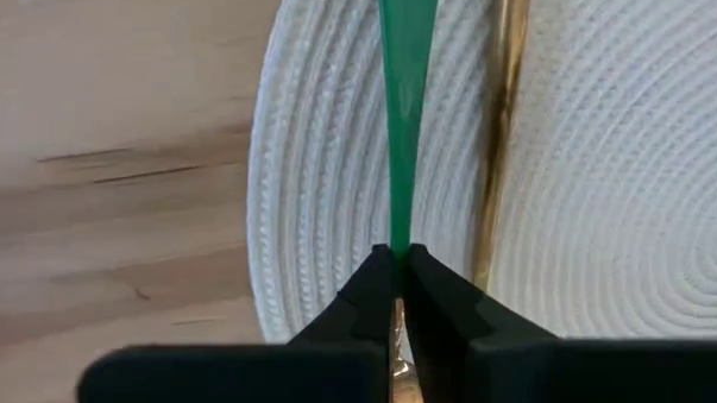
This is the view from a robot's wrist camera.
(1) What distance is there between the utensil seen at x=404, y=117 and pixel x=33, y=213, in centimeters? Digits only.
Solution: 10.1
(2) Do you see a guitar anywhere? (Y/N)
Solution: N
